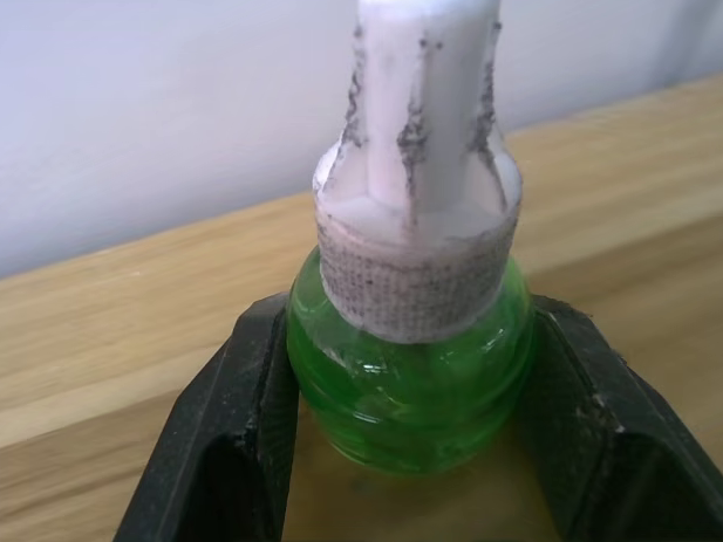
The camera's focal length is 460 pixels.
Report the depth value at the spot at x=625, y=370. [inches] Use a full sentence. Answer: The distance between the lens and the spot at x=625, y=370 is 2.5 inches.
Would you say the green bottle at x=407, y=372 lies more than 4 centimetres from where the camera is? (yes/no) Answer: yes
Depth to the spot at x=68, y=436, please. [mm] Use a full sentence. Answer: The camera sees the spot at x=68, y=436 at a depth of 93 millimetres.
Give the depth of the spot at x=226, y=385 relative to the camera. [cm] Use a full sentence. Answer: The spot at x=226, y=385 sits 6.4 centimetres from the camera.
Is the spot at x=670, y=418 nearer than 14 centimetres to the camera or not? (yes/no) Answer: yes
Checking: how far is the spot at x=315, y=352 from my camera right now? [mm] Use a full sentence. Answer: Looking through the camera, the spot at x=315, y=352 is about 67 millimetres away.
